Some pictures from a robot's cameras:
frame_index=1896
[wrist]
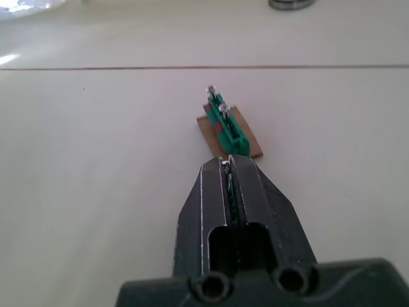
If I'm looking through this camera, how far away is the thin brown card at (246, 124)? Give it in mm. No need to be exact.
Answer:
142 millimetres
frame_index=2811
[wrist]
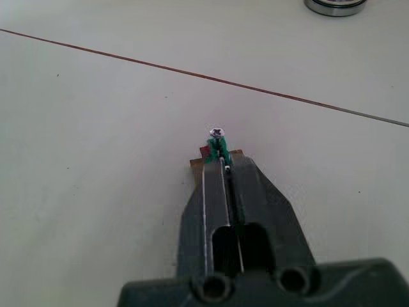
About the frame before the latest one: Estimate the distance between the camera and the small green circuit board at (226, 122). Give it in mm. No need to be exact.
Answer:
129 millimetres
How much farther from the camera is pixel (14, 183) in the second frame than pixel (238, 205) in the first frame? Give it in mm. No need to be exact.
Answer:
52 millimetres
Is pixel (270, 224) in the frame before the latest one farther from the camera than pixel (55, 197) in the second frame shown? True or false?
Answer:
false
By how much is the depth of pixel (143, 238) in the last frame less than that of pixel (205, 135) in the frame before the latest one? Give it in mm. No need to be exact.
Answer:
38 millimetres
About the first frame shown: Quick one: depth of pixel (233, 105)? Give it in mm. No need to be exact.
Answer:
159 millimetres
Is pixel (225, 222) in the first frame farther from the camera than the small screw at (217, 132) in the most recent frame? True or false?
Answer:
false
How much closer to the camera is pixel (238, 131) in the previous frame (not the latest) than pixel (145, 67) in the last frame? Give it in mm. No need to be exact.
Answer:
49 millimetres
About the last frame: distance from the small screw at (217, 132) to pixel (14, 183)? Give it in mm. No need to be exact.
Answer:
103 millimetres
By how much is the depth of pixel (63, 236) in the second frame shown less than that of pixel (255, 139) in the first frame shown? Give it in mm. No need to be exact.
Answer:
28 millimetres
